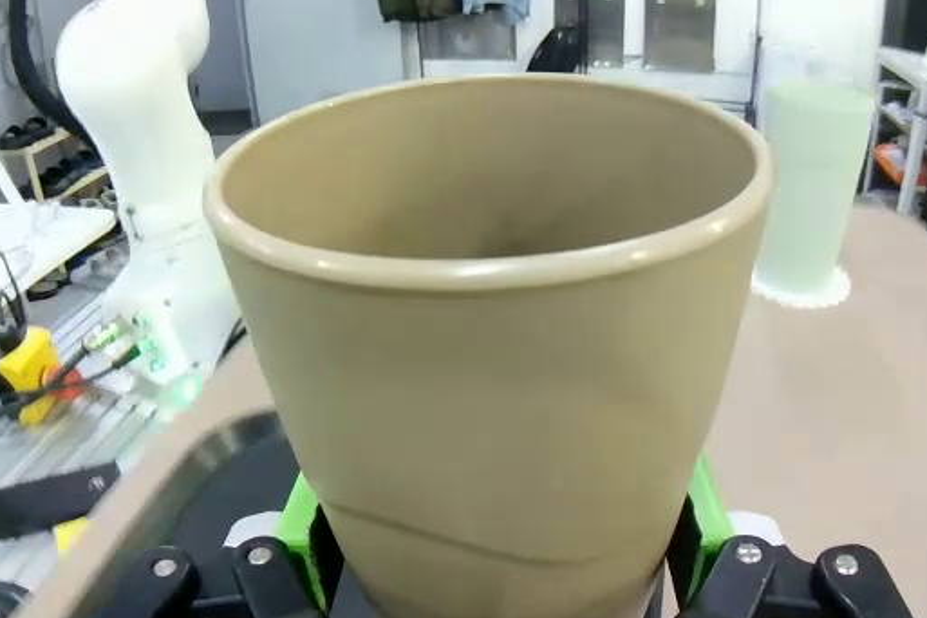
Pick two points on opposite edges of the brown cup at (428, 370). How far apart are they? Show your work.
Real size: about 6.2 cm
Endpoints: (263, 368), (724, 375)
Size in pixels = sqrt((724 - 263)^2 + (375 - 368)^2) = 461 px
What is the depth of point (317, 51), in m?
3.91
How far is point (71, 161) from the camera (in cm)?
254.4
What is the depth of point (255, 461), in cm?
35.0
